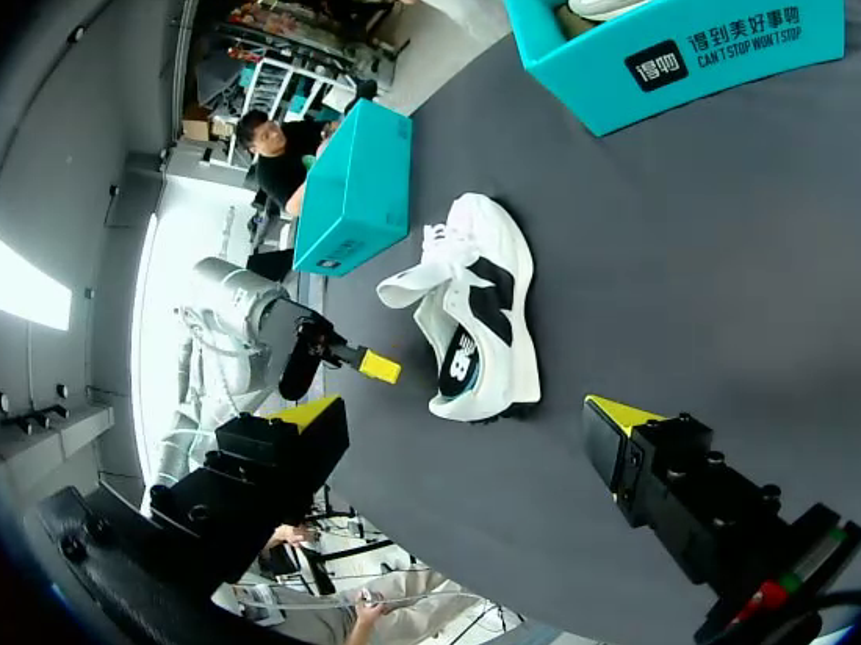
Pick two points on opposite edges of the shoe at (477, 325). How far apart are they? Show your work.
Real span ≈ 24.0 cm
Edge pixels: (433, 225), (513, 404)
Span in the image = √((513 − 433)² + (404 − 225)²) = 196 px
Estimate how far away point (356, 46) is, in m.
2.721
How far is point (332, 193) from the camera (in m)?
0.904
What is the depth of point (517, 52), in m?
0.467
